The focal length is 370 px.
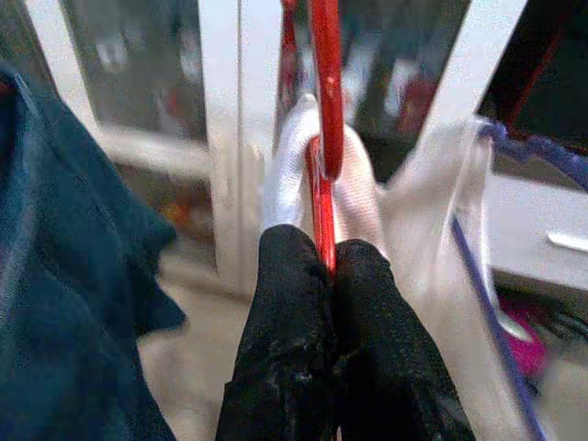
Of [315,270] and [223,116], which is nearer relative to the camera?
[315,270]

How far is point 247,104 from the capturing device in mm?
590

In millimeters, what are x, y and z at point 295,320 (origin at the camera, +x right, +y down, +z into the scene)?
(0, 17, 62)

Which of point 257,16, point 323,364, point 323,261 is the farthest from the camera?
point 257,16

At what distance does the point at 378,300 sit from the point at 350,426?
0.022 metres

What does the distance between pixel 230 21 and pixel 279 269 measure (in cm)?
52.6

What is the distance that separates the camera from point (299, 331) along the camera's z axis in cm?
6.0

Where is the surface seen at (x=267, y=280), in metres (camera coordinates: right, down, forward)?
(-0.005, 0.013, 0.073)

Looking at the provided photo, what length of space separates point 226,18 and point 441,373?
21.73 inches

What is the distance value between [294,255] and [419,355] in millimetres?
31

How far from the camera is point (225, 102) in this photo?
23.52 inches

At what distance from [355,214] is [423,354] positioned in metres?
0.063

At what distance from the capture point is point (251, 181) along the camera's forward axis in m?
0.696

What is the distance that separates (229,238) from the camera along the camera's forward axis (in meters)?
0.842

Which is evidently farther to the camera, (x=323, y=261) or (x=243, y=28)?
(x=243, y=28)

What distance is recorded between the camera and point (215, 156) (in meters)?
0.682

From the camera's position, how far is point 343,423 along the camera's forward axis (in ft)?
0.201

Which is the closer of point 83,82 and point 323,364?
point 323,364

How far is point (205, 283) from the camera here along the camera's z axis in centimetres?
101.8

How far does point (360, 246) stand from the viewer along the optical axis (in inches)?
3.63

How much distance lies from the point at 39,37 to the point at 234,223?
1.540ft

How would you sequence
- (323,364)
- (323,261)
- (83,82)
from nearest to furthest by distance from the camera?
(323,364) → (323,261) → (83,82)

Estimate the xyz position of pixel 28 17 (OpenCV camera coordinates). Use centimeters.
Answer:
(-42.0, -31.3, 59.1)
